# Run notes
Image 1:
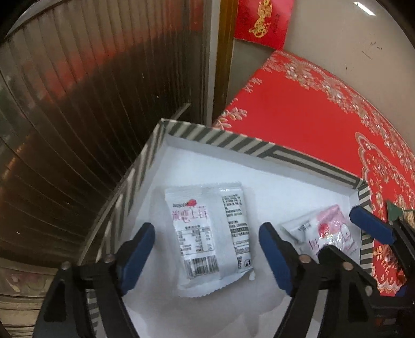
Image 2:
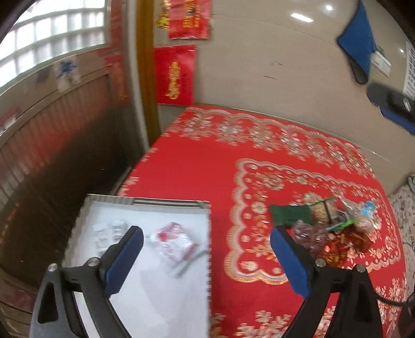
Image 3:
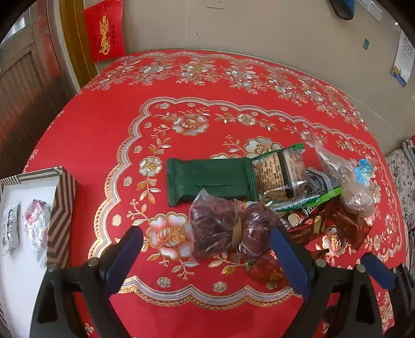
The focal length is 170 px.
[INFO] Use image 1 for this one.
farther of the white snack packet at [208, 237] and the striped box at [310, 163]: the striped box
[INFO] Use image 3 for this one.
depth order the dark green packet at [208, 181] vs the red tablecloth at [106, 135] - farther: the red tablecloth
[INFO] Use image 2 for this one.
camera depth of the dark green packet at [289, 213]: 27.4 cm
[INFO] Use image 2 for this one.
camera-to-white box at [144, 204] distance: 25.8 cm
